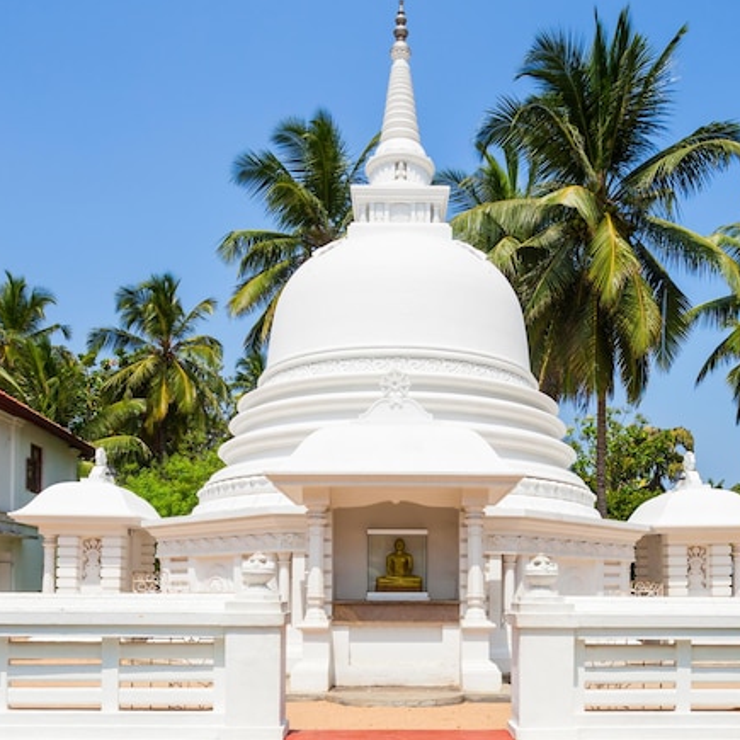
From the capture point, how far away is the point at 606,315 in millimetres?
27863

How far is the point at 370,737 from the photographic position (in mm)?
9660

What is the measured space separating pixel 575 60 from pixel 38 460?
23652mm

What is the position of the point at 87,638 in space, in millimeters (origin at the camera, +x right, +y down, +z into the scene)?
(-2843, 2708, 9646)

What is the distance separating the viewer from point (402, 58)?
2419 centimetres

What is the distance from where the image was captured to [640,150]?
28935 millimetres

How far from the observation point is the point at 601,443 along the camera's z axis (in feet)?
85.1

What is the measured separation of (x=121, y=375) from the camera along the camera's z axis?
146 feet

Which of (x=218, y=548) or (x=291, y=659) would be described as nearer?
(x=291, y=659)

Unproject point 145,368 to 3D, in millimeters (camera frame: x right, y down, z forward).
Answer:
(-10286, -70, 44084)

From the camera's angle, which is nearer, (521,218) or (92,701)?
(92,701)

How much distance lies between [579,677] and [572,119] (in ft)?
73.9

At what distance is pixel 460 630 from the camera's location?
1321 centimetres

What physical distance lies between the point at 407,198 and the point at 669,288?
10441 mm

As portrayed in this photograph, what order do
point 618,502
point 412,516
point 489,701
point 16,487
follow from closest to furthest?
point 489,701
point 412,516
point 16,487
point 618,502

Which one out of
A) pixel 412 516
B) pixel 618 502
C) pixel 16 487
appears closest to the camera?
pixel 412 516

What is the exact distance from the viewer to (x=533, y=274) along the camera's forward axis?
30.0 metres

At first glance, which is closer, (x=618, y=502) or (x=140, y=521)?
(x=140, y=521)

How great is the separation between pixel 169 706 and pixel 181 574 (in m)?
8.23

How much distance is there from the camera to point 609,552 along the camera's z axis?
17734mm

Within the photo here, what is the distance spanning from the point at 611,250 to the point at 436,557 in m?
13.5

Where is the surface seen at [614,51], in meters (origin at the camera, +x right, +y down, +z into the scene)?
(7.30, -9.48, 28.58)

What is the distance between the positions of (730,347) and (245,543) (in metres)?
18.2
